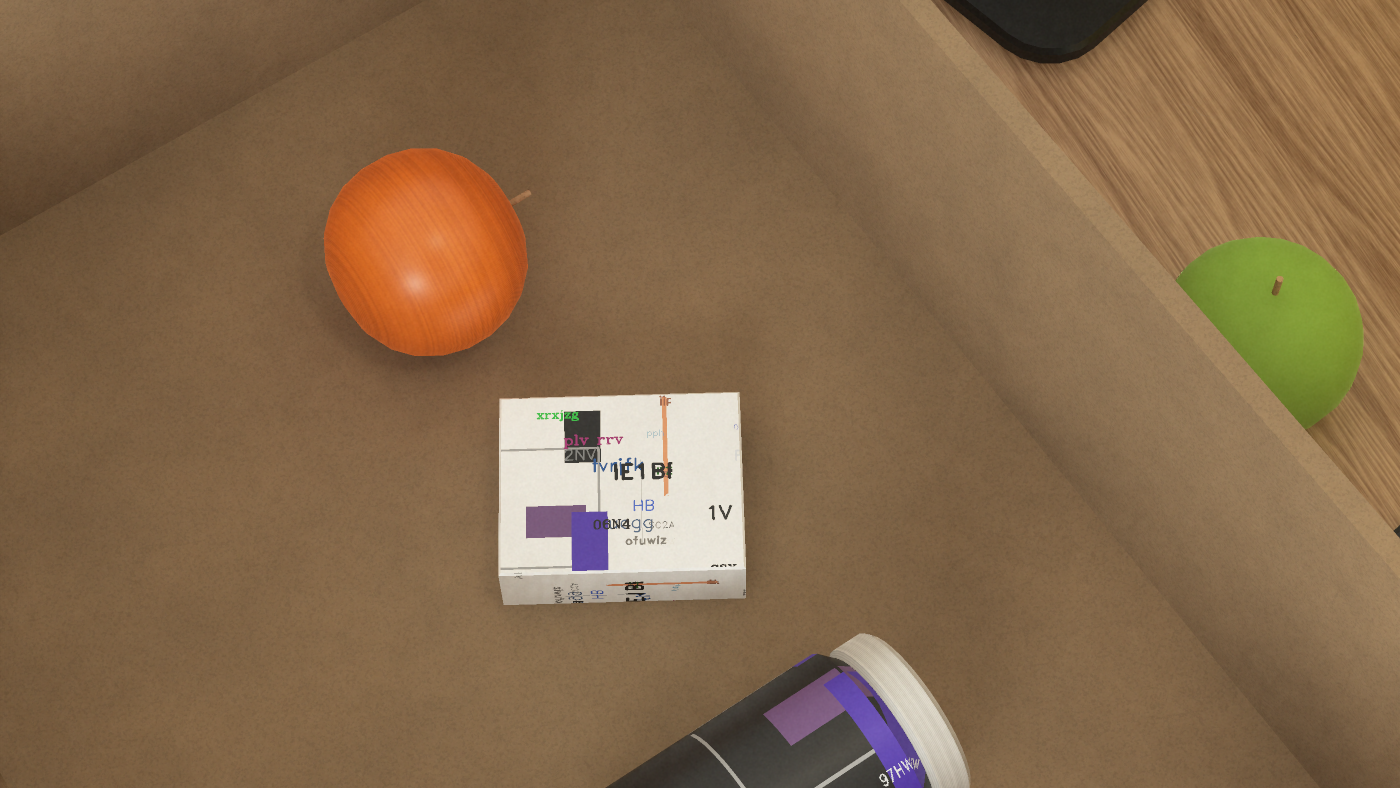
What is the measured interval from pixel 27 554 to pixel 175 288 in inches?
4.76

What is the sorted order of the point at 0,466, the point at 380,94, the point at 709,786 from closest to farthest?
the point at 709,786 → the point at 0,466 → the point at 380,94

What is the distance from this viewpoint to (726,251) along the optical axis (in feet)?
3.66

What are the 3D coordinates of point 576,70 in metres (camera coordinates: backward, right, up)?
(-1.155, -0.050, 0.130)

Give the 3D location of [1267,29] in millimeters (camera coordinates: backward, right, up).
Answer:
(-1167, 230, 148)

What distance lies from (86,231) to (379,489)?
6.47 inches

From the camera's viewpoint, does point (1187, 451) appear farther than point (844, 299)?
No

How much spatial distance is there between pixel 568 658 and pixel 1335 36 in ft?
1.34

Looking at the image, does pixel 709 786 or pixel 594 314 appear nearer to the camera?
pixel 709 786

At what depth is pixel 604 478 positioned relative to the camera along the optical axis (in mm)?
1041

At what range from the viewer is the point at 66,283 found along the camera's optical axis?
1.11 metres

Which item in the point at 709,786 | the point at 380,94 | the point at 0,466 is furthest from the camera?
the point at 380,94

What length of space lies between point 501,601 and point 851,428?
0.15 meters

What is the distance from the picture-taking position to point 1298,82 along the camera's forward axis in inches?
45.49

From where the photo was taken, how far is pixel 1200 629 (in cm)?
103.4

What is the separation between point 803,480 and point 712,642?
0.240ft

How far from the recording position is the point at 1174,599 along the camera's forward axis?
3.412ft

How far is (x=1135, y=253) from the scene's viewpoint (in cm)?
92.2

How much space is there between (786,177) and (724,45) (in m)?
0.06

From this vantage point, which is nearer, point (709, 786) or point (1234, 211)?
point (709, 786)

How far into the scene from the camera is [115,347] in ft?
3.61

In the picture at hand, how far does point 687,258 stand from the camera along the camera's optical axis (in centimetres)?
111.5

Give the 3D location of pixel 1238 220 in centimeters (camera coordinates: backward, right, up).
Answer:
(-112.6, 21.1, 6.8)
